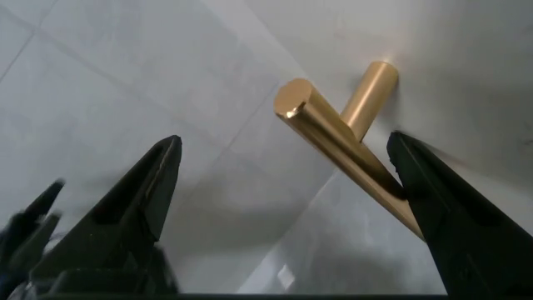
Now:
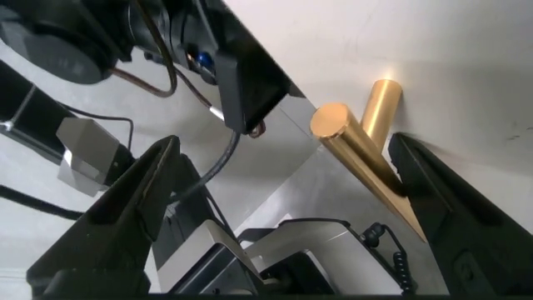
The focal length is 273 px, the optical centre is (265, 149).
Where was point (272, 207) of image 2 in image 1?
[267, 273]
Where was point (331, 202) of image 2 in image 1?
[327, 267]
